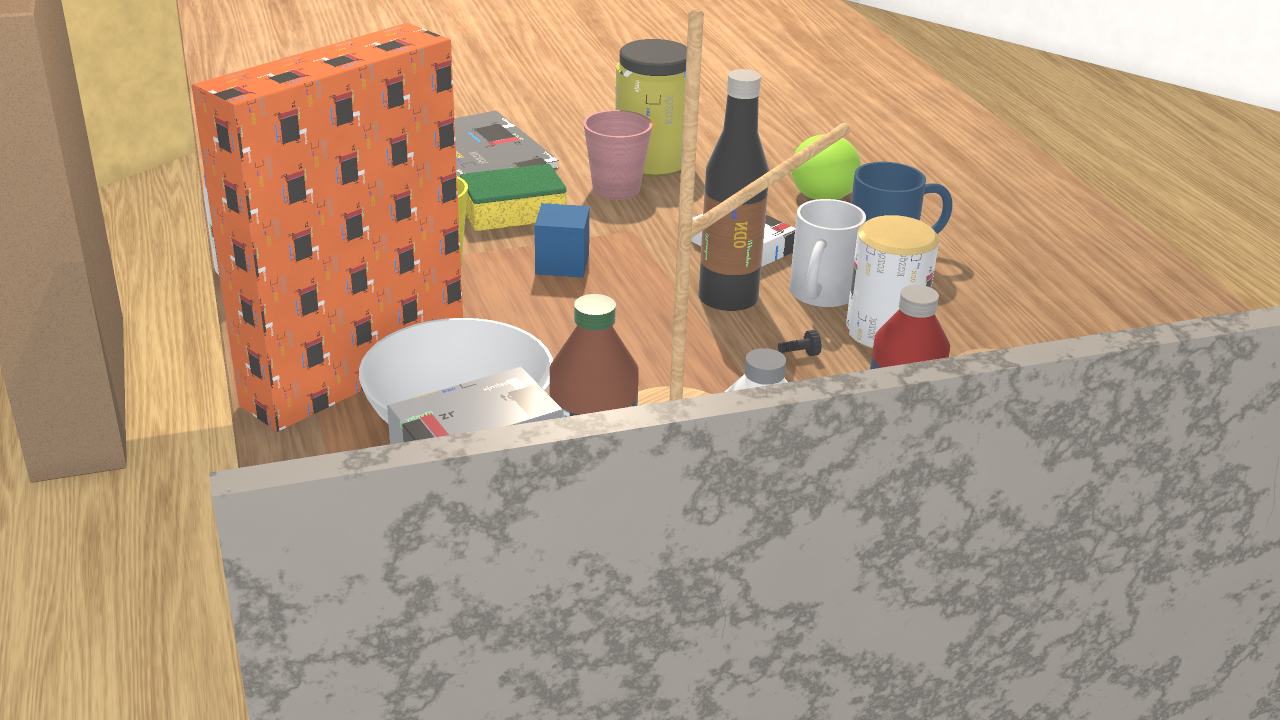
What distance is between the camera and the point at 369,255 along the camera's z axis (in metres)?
1.186

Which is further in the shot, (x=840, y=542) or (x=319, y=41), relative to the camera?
(x=319, y=41)

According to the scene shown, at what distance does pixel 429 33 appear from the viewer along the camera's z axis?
46.03 inches

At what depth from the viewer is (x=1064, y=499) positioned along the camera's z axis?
0.874 meters

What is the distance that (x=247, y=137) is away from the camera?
104.9 centimetres

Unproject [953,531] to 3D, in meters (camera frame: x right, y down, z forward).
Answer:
(0.191, 0.104, 0.858)

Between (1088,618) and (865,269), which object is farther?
(865,269)

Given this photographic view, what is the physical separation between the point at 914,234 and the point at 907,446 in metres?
0.519

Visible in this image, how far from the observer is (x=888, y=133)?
1764 millimetres

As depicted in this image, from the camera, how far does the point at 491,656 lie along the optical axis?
794 millimetres

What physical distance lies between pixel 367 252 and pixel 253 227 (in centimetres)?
12.0

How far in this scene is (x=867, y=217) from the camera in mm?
1433

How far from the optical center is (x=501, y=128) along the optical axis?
1715 mm

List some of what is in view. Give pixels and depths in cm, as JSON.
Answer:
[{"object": "bolt", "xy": [802, 344], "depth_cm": 130.5}, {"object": "jar", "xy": [655, 97], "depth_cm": 157.7}]

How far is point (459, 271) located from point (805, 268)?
0.342 meters

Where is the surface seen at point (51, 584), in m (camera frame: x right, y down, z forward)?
(-0.990, 0.378, 2.374)

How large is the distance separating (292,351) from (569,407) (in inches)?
10.78

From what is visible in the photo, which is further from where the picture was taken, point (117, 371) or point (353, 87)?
point (117, 371)
